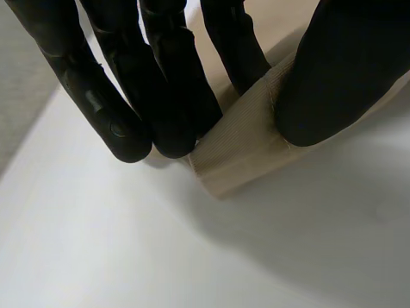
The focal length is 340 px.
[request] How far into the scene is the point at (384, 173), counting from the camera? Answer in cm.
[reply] Maybe 12.8 centimeters.
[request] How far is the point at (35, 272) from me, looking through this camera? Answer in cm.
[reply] It's 27.9 centimeters away.
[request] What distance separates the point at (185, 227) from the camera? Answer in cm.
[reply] Roughly 18.6 centimeters.
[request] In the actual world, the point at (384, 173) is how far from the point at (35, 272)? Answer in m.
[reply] Just about 0.274 meters.
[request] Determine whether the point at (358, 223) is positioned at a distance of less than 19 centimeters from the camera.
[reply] yes
